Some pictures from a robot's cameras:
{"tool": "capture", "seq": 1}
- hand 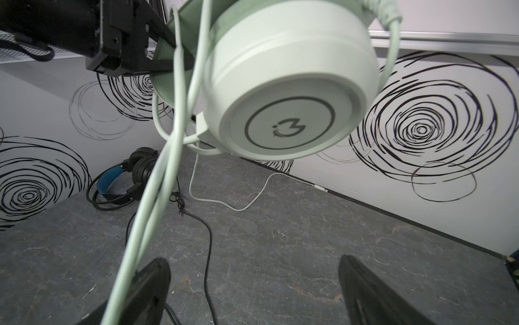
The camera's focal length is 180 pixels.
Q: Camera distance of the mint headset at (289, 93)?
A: From where the picture was taken, the mint headset at (289, 93) is about 3.2 inches away.
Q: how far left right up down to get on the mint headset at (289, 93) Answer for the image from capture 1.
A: To line the gripper up with the mint headset at (289, 93), it should move 0.7 inches right and 3.0 inches up.
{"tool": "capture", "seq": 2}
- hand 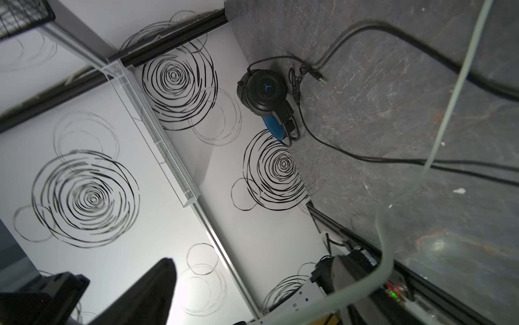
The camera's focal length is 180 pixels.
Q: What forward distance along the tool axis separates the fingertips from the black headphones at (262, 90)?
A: Ignoring sideways offset, the black headphones at (262, 90) are ahead of the fingertips along the gripper's axis by 14.8 inches.
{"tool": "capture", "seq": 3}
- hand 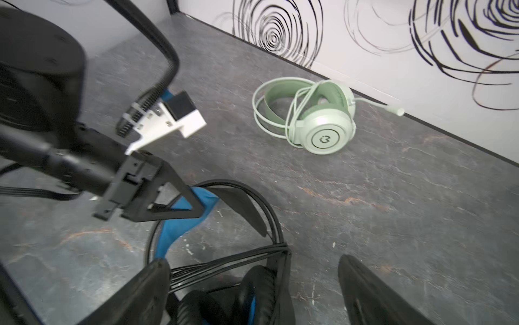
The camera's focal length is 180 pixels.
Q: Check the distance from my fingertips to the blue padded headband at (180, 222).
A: The blue padded headband at (180, 222) lies roughly 6.8 inches from the fingertips.
